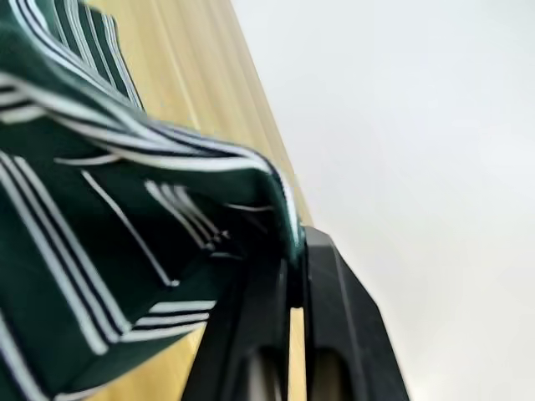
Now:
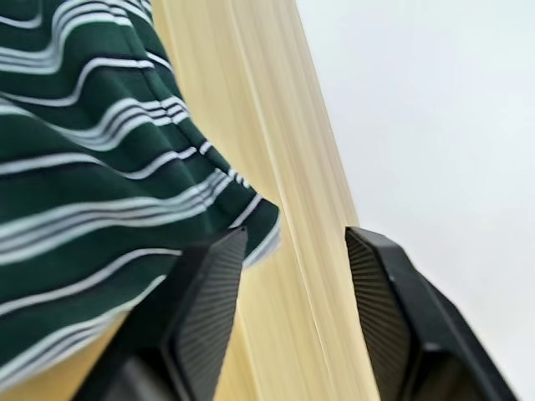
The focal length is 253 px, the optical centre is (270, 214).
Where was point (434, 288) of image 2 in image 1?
on the gripper
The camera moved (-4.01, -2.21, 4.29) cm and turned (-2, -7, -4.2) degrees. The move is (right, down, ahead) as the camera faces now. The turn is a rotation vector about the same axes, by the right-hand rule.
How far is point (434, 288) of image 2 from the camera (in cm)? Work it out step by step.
In image 1: it moves with the camera, so can't triangulate
Depth ≈ 6.4 cm
